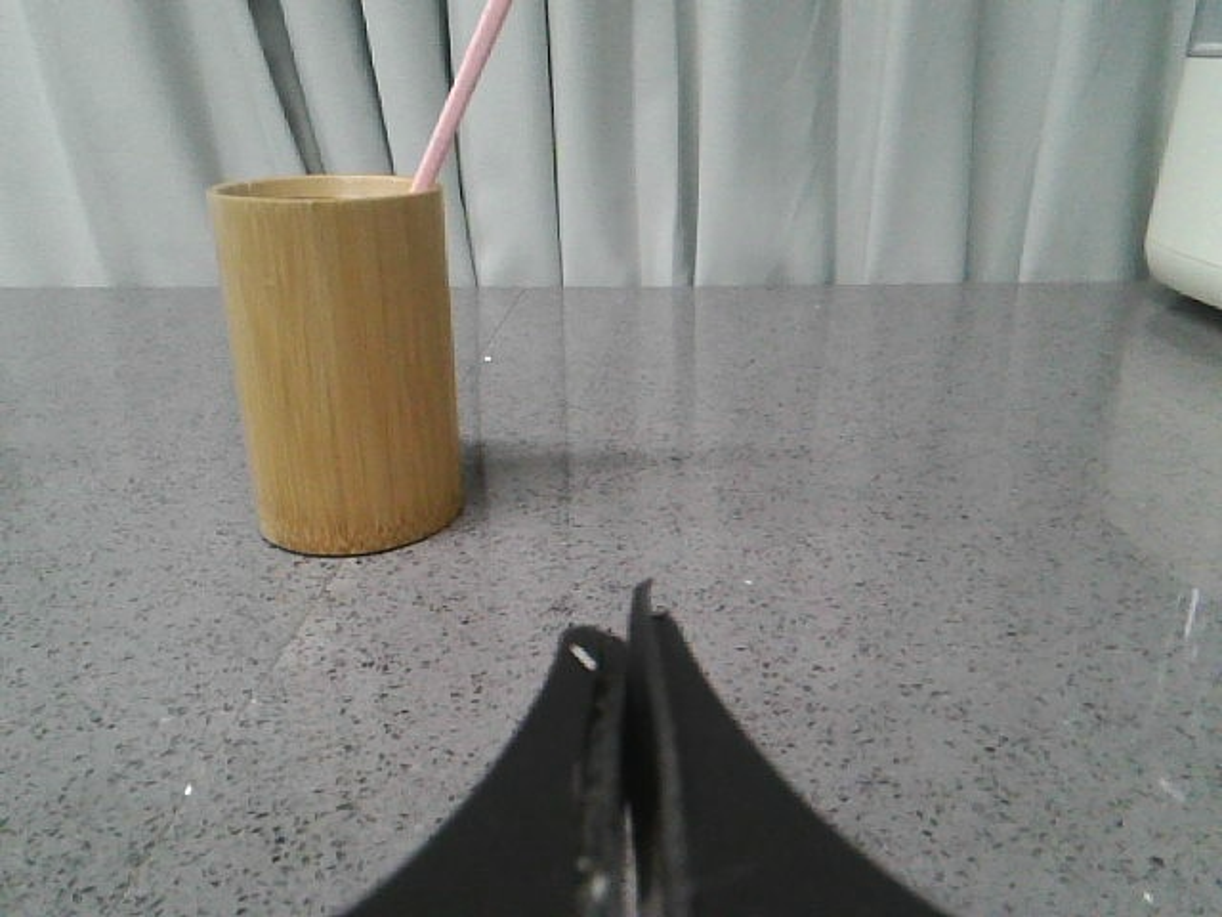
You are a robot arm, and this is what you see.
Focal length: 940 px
Query: Can you estimate how far the chopstick near x=463, y=92 is from the white appliance near x=1188, y=161 in millimeters? Number only.
Result: 502
Query: Jaw opening for the bamboo cylinder in millimeters? Number only.
Result: 76
Query: Work out how long the bamboo cylinder is. Use millimeters. Number only.
Result: 149
Query: Work out whether the chopstick or the white appliance is the more distant one.
Result: white appliance
